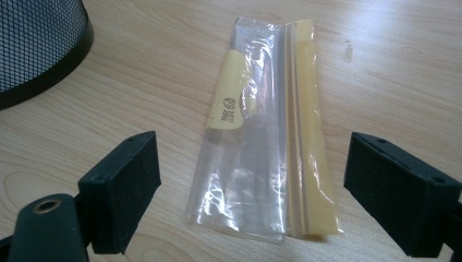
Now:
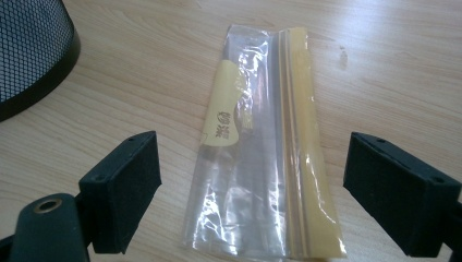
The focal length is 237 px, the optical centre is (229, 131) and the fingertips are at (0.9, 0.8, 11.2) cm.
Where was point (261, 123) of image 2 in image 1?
[265, 110]
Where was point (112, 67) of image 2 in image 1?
[124, 55]
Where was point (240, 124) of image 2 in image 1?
[245, 110]
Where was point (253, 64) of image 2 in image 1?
[259, 55]
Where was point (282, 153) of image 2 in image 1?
[285, 139]
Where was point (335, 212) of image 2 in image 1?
[334, 194]
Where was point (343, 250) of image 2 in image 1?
[340, 228]
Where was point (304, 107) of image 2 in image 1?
[308, 97]
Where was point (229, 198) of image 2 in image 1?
[232, 178]
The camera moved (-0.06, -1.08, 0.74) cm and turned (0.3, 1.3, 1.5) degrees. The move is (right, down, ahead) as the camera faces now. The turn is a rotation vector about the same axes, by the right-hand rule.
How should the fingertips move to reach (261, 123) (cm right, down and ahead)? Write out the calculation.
In image 1: (265, 110)
Lens distortion: small
With the camera's turn undone = (265, 110) rotated by (-0.3, -1.3, -1.5) degrees = (259, 110)
Parallax in y = 110 - 123 = -13 px
Pixels from centre = 110 - 131 = -21 px
Depth = (focal length * move down - pixels from centre * move ahead) / parallax = (237 * (-1.08) - (-21) * 0.74) / (-13) = (-255.96 - (-15.54)) / (-13) = -240.42 / (-13) = 18.5 cm
Right of the camera = (x - centre x) * depth / focal length = (261 - 229) * 18.5 / 237 = 2.5 cm
Down from the camera = (y - centre y) * depth / focal length = (123 - 131) * 18.5 / 237 = -0.6 cm
Offset = (right, down, depth) - fingertips = (2.5, -0.6, 18.5) - (0.9, 0.8, 11.2) = (1.6, -1.4, 7.3) cm
Is that point where the fingertips would close? no
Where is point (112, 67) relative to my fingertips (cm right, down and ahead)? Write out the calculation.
In image 1: (124, 55)
Lens distortion: small
With the camera's turn undone = (124, 55) rotated by (-0.3, -1.3, -1.5) degrees = (116, 58)
Parallax in y = 58 - 67 = -9 px, too small to triangulate
Estimated depth ~ 23.9 cm
Right of the camera = (x - centre x) * depth / focal length = (112 - 229) * 23.9 / 237 = -11.8 cm
Down from the camera = (y - centre y) * depth / focal length = (67 - 131) * 23.9 / 237 = -6.5 cm
Offset = (right, down, depth) - fingertips = (-11.8, -6.5, 23.9) - (0.9, 0.8, 11.2) = (-12.7, -7.3, 12.7) cm
Is that point where the fingertips would close? no
